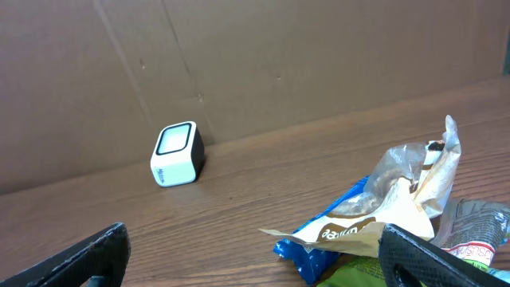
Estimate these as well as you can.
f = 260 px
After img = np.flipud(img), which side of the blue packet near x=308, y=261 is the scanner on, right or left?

left

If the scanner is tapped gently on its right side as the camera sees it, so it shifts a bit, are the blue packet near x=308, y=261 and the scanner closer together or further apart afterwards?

further apart

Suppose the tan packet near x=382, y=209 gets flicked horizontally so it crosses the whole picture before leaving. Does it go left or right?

left

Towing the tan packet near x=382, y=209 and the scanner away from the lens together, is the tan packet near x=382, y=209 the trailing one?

yes

